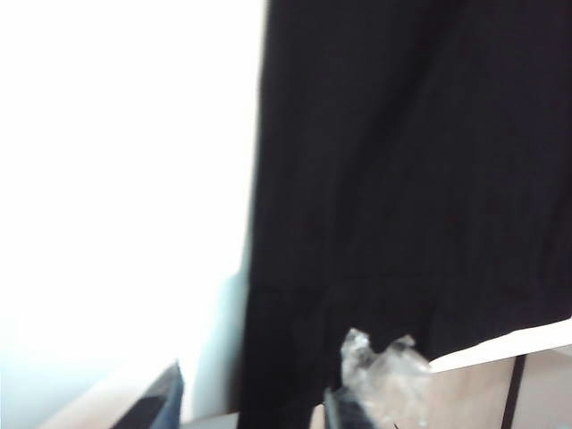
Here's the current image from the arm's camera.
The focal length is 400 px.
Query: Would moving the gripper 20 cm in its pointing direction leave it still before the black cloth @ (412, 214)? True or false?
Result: False.
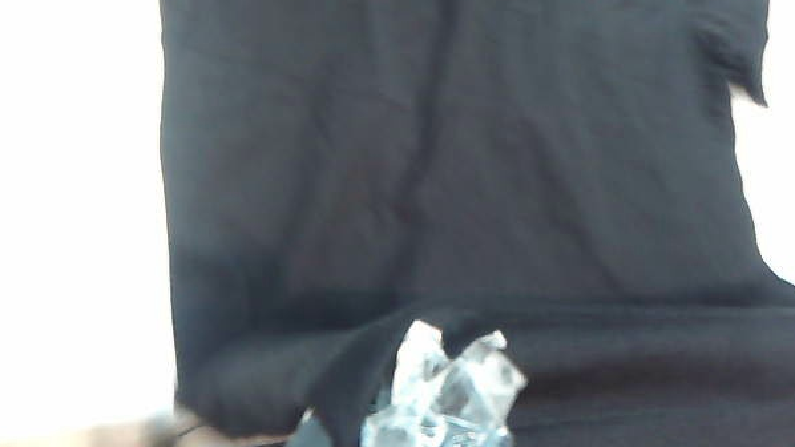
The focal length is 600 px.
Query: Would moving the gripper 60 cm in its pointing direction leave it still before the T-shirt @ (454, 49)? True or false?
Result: False.
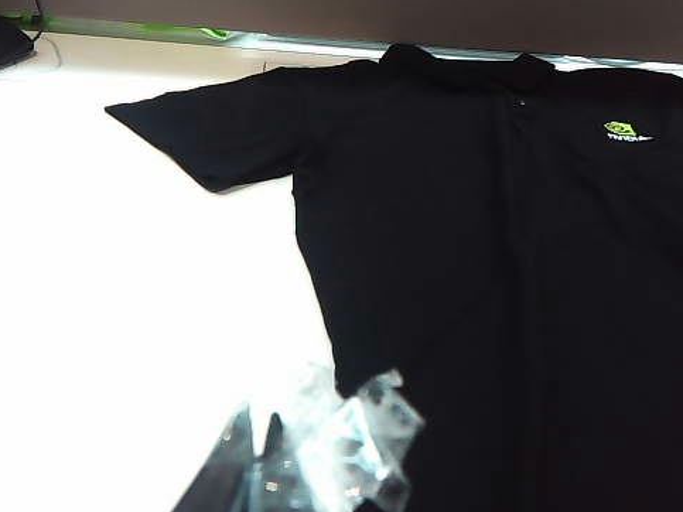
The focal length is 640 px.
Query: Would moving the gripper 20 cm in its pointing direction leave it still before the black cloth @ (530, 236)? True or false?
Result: True.
